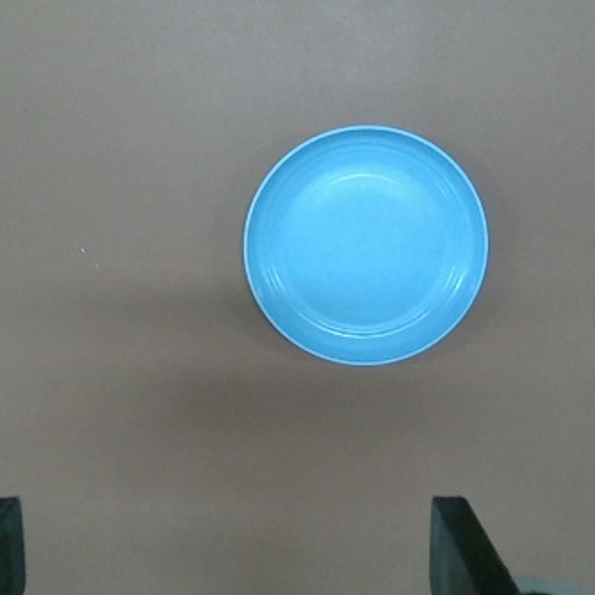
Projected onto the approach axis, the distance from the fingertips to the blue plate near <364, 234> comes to 16in.
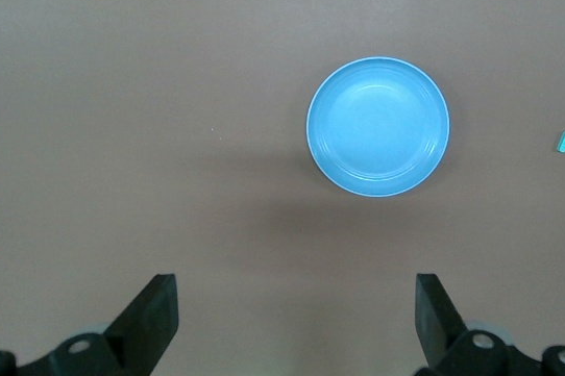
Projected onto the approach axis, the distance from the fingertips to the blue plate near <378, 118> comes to 16in.
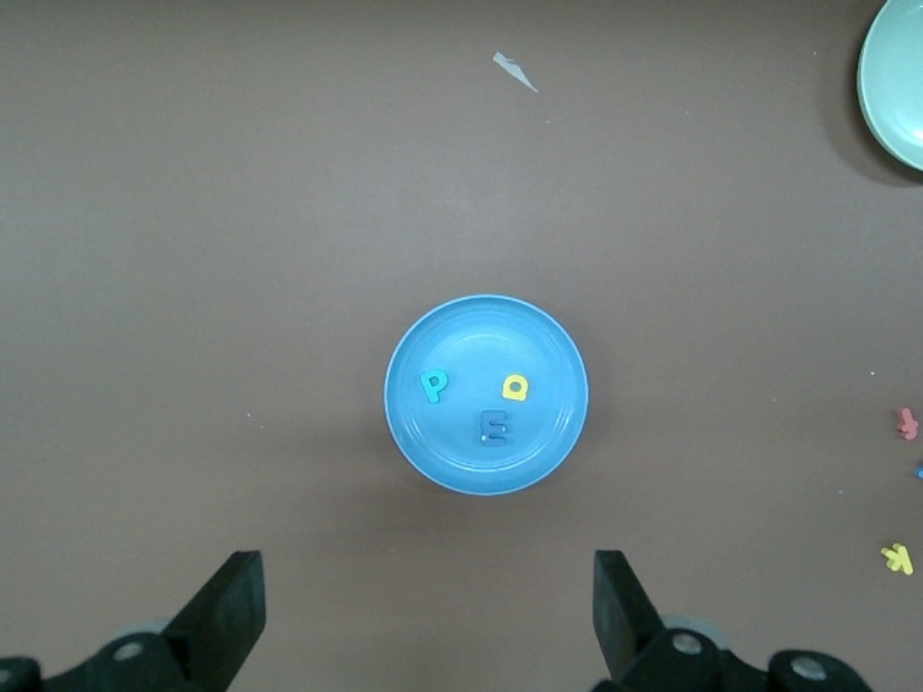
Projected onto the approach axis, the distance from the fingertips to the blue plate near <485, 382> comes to 16in.
